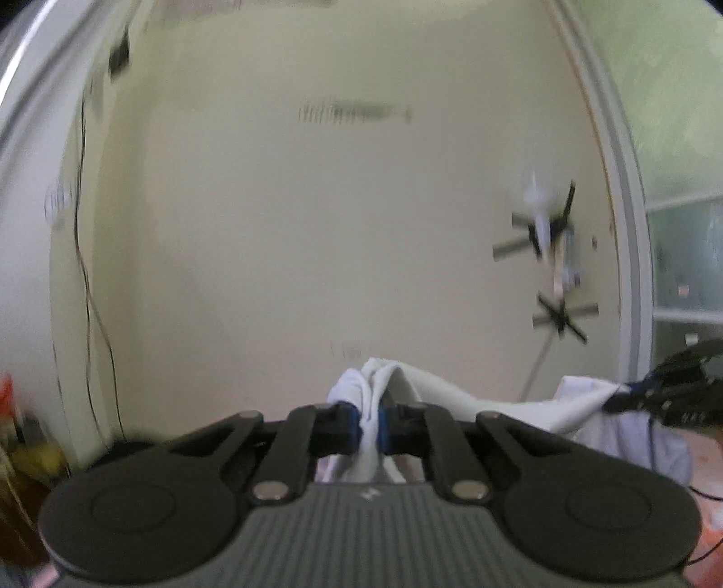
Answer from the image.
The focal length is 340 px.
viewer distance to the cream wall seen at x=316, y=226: 66 centimeters.
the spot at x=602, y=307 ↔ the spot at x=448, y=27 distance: 90 centimeters.
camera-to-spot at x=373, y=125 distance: 68 centimeters.
